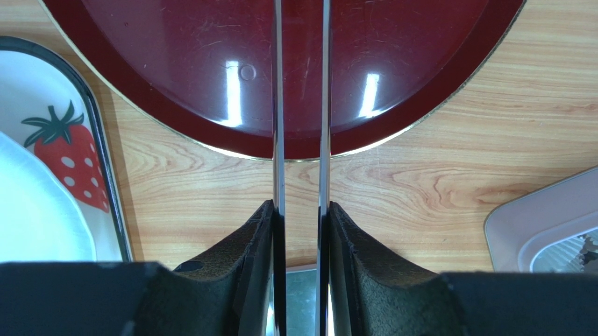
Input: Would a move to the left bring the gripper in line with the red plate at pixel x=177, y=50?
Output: Yep.
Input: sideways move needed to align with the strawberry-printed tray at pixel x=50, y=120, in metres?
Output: left by 0.183
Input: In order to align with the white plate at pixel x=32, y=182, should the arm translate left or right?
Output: left
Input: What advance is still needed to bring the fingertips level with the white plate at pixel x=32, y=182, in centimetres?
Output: 3.6
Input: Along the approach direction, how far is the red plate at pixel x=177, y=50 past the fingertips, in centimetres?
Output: 11.2
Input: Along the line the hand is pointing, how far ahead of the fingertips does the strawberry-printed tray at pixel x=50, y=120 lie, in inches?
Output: 3.3
